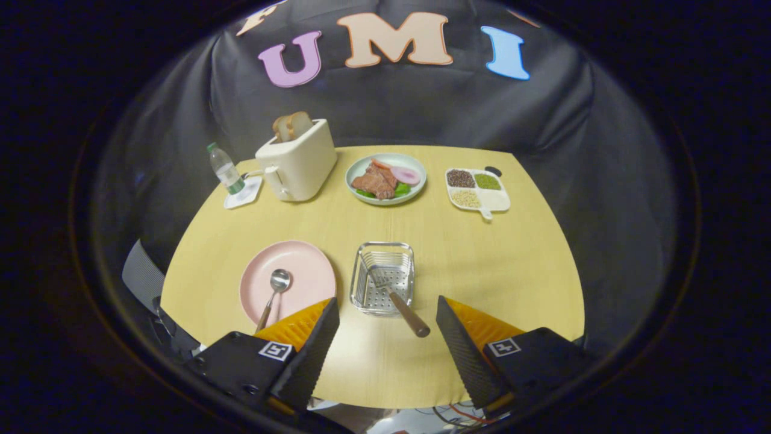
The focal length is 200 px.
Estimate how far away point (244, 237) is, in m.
0.409
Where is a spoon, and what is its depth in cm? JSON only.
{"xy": [279, 276], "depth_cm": 32.1}
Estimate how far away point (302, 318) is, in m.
0.104
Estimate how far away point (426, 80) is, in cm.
48.3
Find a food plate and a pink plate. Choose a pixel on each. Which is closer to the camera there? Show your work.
Food plate: at (400, 160), depth ≈ 54.3 cm
Pink plate: at (296, 257), depth ≈ 36.2 cm
Depths: 36.2 < 54.3
Closer to the camera: pink plate
